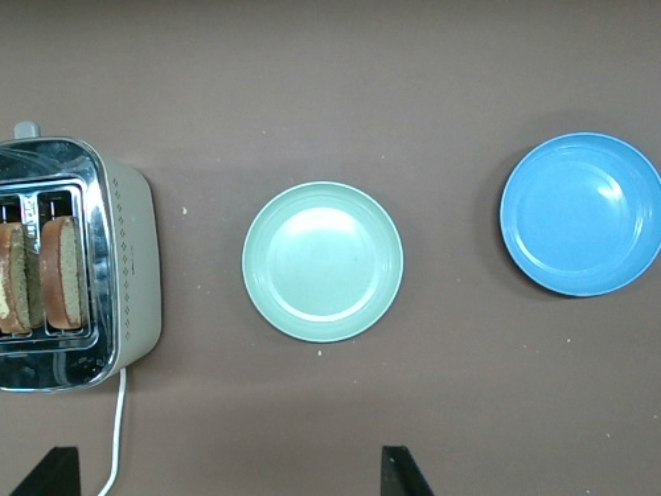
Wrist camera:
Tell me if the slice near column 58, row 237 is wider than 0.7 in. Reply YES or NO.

YES.

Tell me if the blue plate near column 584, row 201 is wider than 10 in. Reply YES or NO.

NO.

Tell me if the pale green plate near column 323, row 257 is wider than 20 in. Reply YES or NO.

NO.

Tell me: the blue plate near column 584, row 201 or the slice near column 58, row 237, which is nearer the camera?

The slice.

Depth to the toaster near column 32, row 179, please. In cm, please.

49.1 cm.

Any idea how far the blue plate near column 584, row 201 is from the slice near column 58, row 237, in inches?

23.8 in.

